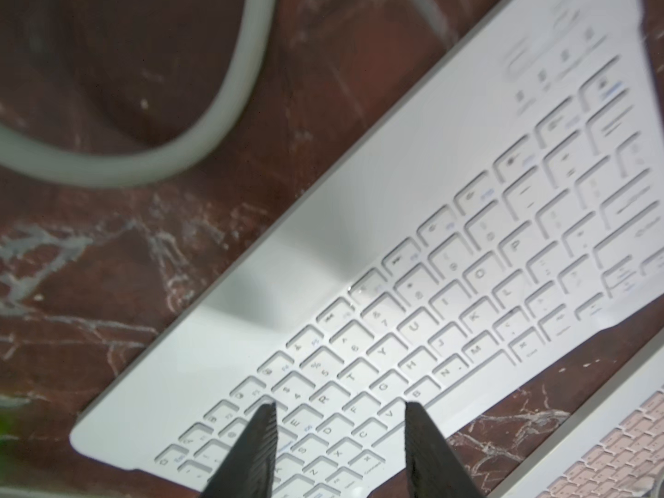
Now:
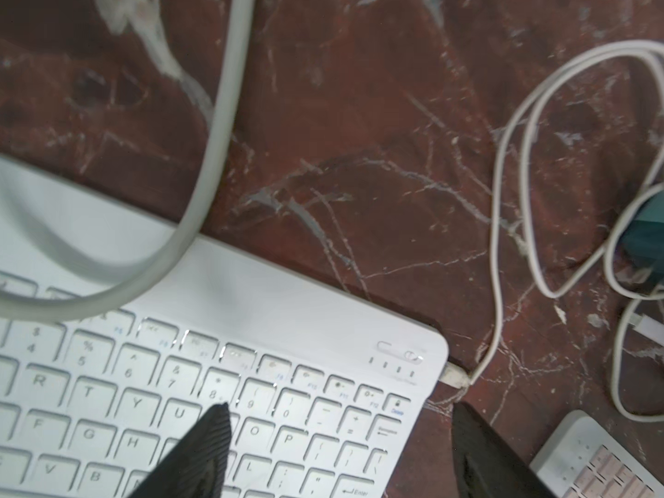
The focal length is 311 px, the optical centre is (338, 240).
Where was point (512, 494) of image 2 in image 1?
on the gripper
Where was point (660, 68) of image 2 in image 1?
out of view
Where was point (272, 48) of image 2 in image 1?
out of view
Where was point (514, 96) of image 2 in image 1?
out of view
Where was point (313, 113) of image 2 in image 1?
out of view
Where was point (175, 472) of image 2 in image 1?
on the gripper
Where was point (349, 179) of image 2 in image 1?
out of view
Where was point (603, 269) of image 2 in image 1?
out of view
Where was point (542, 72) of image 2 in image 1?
out of view
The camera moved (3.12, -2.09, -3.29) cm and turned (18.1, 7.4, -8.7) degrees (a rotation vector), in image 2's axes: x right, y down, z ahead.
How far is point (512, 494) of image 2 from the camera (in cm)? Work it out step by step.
Match in image 1: it moves with the camera, so can't triangulate
Depth by eye ≈ 6.3 cm
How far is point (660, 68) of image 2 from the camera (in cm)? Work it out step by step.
Match in image 1: out of view, so can't triangulate
Depth by eye ≈ 16.9 cm
